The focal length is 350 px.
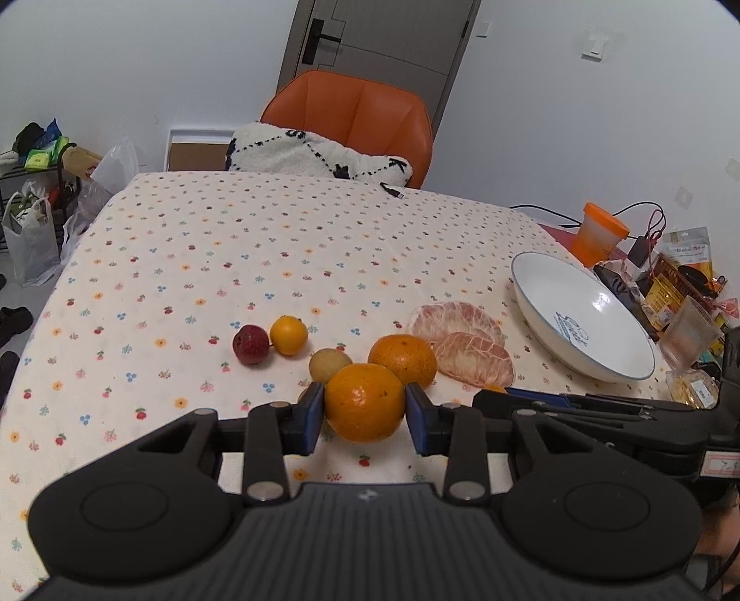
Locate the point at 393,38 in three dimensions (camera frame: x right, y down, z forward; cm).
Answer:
(12.7, -131.7, 128.8)

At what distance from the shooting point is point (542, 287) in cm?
37.8

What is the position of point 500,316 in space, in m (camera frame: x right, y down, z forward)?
(0.133, 0.007, 0.329)

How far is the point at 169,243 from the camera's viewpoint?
11.07 inches

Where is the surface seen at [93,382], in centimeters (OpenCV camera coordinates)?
(-16.8, 4.5, 15.8)

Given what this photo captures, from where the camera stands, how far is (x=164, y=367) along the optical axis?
0.187 meters

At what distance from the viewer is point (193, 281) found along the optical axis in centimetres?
25.2

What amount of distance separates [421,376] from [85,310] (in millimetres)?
247

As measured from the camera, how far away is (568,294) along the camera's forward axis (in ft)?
1.273

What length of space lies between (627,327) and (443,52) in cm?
171.9

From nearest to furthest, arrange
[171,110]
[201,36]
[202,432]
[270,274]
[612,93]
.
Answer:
1. [202,432]
2. [270,274]
3. [612,93]
4. [201,36]
5. [171,110]

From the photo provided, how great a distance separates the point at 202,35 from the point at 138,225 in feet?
4.671

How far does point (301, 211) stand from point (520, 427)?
35.7 cm

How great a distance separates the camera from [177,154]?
4.181ft

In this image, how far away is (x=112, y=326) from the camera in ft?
0.636

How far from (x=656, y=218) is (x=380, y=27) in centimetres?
142.9

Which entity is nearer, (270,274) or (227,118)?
(270,274)

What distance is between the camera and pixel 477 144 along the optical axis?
143.0 cm

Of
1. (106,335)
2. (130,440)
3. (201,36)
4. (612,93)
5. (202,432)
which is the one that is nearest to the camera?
(202,432)

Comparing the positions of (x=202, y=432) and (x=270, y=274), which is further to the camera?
(x=270, y=274)

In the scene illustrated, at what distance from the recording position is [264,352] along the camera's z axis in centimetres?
20.5

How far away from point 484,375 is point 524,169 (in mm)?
1250

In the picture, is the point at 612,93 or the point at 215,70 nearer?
the point at 612,93
